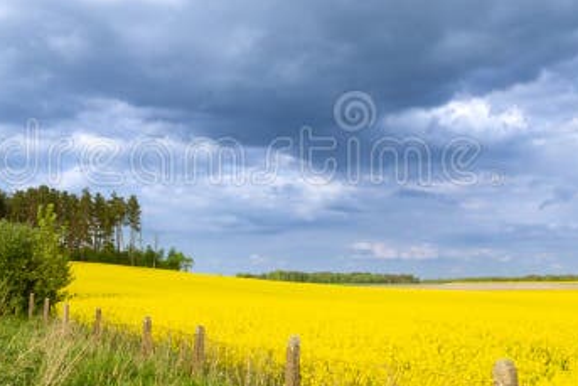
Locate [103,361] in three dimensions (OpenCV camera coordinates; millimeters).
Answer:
(-2425, 2173, 8624)

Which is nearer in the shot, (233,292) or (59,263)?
(59,263)

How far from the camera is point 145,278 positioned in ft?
148

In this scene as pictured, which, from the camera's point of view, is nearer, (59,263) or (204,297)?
(59,263)

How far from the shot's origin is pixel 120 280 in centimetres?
4235

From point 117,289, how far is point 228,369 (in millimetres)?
27671

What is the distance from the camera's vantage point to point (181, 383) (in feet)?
26.2

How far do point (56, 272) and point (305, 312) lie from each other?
330 inches

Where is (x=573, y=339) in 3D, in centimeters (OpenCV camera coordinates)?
(620, 318, 1524)

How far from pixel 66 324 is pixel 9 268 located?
10011 mm

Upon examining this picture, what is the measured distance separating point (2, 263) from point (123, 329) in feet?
22.2

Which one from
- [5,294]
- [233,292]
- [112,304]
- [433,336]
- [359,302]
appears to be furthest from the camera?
[233,292]

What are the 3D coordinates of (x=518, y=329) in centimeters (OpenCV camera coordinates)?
(532, 316, 1617)

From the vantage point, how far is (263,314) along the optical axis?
18.9 m

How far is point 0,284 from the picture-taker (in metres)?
19.8

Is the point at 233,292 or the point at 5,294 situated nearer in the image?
the point at 5,294

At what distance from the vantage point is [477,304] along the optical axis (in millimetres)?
30097

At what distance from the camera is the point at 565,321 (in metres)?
18.8

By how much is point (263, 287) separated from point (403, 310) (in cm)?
2315

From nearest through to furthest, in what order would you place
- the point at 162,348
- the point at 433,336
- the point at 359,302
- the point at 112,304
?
the point at 162,348 → the point at 433,336 → the point at 112,304 → the point at 359,302

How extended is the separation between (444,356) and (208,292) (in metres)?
26.0

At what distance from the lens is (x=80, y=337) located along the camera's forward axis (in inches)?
408

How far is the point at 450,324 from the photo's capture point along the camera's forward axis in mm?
17450
